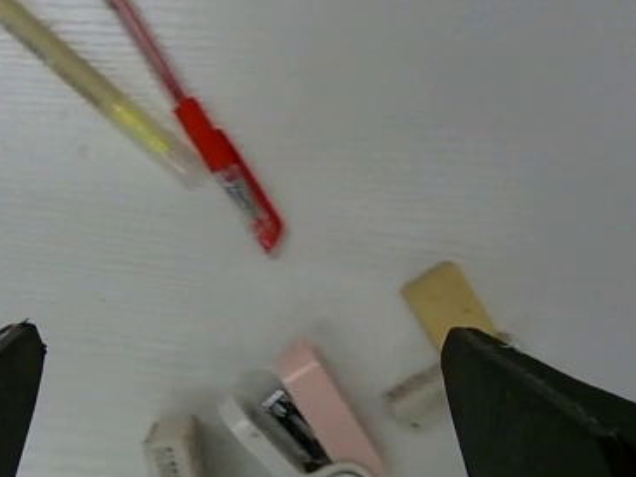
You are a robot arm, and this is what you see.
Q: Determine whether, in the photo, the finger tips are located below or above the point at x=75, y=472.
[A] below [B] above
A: B
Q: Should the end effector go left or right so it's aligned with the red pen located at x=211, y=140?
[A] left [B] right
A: A
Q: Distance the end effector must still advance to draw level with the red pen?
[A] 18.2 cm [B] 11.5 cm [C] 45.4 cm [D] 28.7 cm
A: B
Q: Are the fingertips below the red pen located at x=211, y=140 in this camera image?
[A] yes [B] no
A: A
